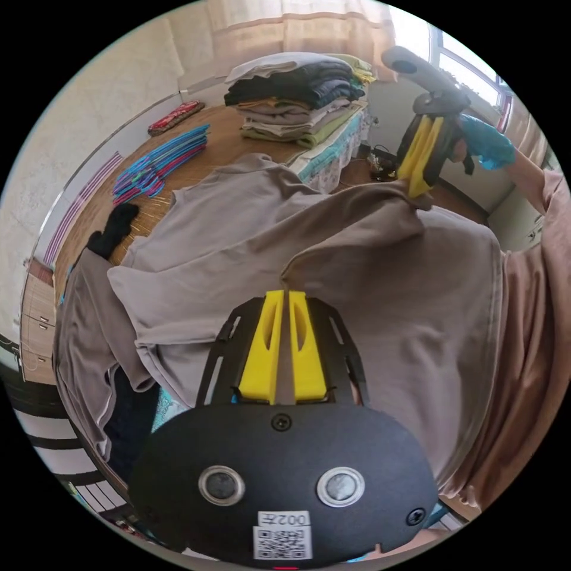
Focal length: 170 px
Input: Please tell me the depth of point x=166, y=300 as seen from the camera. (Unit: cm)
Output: 23.8 cm
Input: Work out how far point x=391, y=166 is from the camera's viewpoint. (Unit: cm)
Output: 104.0 cm
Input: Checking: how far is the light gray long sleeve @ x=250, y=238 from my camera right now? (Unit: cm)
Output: 26.0 cm
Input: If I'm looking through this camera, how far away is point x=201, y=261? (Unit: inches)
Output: 10.2 in
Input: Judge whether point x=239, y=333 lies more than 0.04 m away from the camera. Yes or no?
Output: yes
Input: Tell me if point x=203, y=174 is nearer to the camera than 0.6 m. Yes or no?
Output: yes
